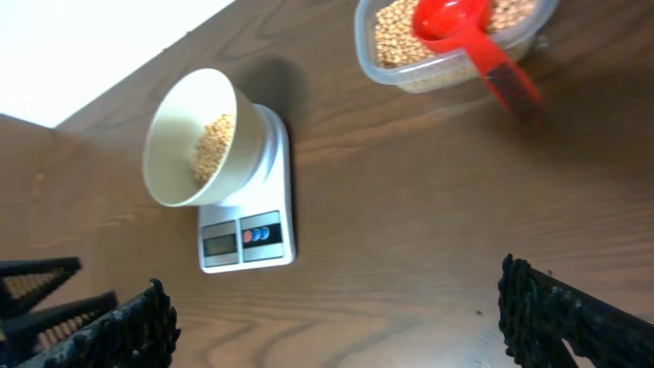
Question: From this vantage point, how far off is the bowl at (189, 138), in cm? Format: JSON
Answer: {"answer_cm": 45.4}

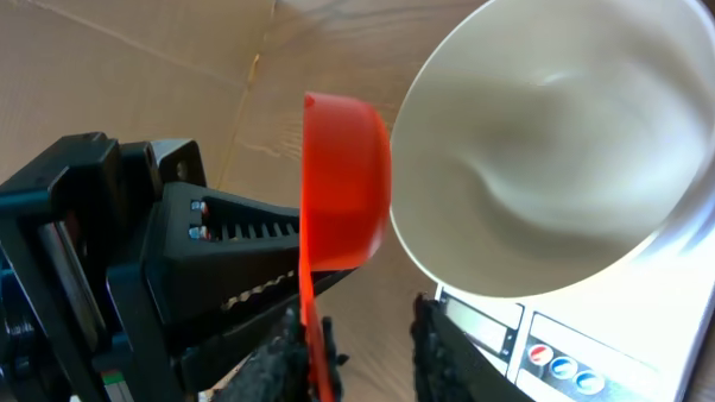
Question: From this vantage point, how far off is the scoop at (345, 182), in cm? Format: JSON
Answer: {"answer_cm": 9.6}

